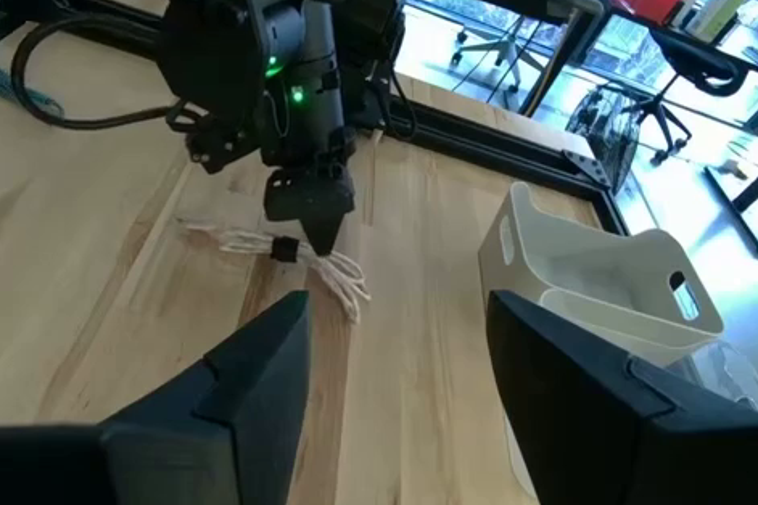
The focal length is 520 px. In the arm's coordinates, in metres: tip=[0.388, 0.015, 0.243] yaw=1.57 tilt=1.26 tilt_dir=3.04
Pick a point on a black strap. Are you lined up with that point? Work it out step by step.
Black strap: at (285, 243)
Going straight down, the gripper lands: below the image
Offset right in the image ~ -0.008 m
Offset up in the image ~ 0.250 m
Image right, in the arm's axes = (cos(yaw), sin(yaw)) = (cos(1.57), sin(1.57)) = (0.001, 1.000)
Image up, in the arm's axes = (-sin(yaw), cos(yaw)) = (-1.000, 0.001)
Move = offset right * image right + offset up * image up = -0.008 * (0.001, 1.000) + 0.250 * (-1.000, 0.001) = (-0.250, -0.008) m
New position = tip + move = (0.388, 0.015) + (-0.250, -0.008) = (0.138, 0.007) m
Distance to move = sqrt((-0.250)**2 + (-0.008)**2) = 0.250 m
Lined up (within 0.02 m)? 0.250 >= 0.02, so no
